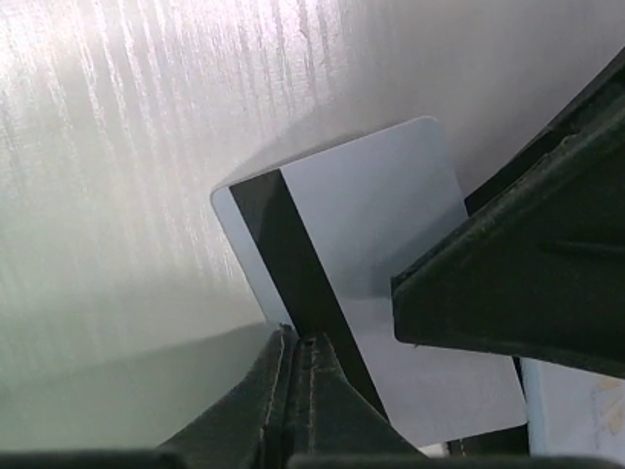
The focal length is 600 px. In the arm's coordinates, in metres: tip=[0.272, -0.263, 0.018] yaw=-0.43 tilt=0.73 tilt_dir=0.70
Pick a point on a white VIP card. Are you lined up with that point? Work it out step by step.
White VIP card: pixel (321, 229)
Going straight down, the gripper lands at: (298, 340)
Gap right in the picture ≈ 0.004 m
Gap up in the picture ≈ 0.029 m
Picture right, in the arm's axes = (cos(yaw), sin(yaw)) = (cos(-0.43), sin(-0.43)) = (0.909, -0.417)
Picture up, in the arm's axes = (-sin(yaw), cos(yaw)) = (0.417, 0.909)
Move = gap right · picture right + gap up · picture up = 0.004 · (0.909, -0.417) + 0.029 · (0.417, 0.909) = (0.016, 0.025) m
Target = tip + move = (0.272, -0.263) + (0.016, 0.025) = (0.288, -0.238) m
Distance to move = √(0.016² + 0.025²) = 0.030 m
Lined up (within 0.02 m)? 0.030 ≥ 0.02, so no
